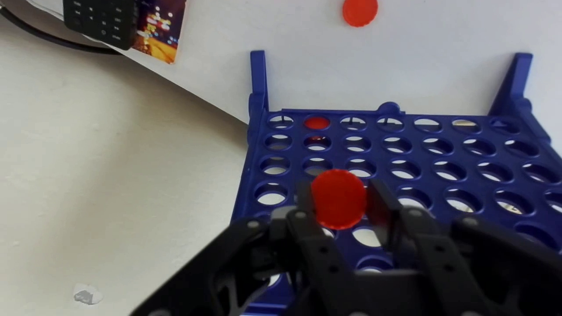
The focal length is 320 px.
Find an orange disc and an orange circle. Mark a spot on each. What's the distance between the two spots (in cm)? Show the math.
Orange disc: at (338, 190), depth ≈ 16.4 cm
Orange circle: at (360, 16), depth ≈ 29.9 cm
Gap in the image plane ≈ 15.5 cm
Depth gap = 29.9 - 16.4 = 13.5 cm
Distance = √(gap in the image plane² + depth gap²) = √(15.5² + 13.5²) = 20.6 cm
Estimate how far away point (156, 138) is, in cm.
36.6
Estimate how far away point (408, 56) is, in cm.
32.3
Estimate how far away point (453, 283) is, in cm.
8.1
